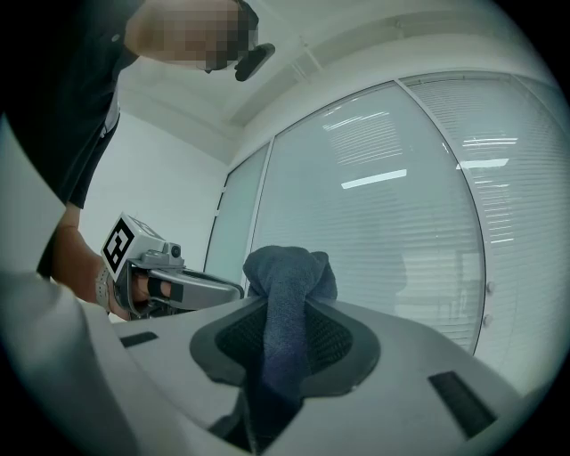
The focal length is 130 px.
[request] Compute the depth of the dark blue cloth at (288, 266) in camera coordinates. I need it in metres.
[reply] 0.102
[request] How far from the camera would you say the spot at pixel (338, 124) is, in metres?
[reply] 0.652
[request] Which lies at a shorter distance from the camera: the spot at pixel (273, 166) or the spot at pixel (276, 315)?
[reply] spot at pixel (276, 315)
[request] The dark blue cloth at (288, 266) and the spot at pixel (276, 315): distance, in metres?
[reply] 0.037
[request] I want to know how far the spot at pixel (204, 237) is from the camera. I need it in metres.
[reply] 1.460
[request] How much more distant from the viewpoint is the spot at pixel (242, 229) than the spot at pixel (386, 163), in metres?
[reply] 0.577
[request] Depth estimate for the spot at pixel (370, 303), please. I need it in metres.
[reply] 0.367
